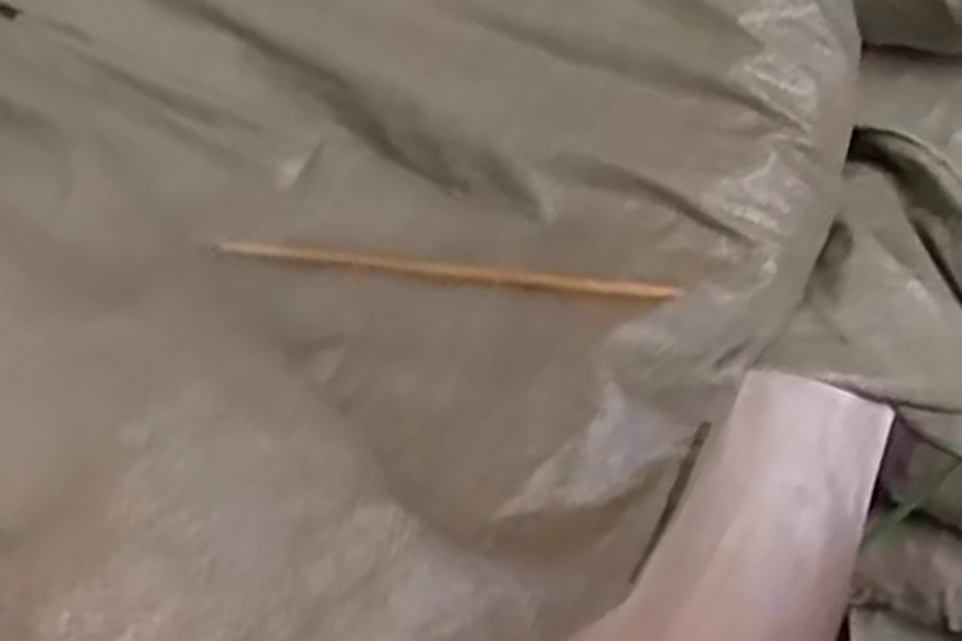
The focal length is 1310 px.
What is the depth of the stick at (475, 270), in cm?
57.7
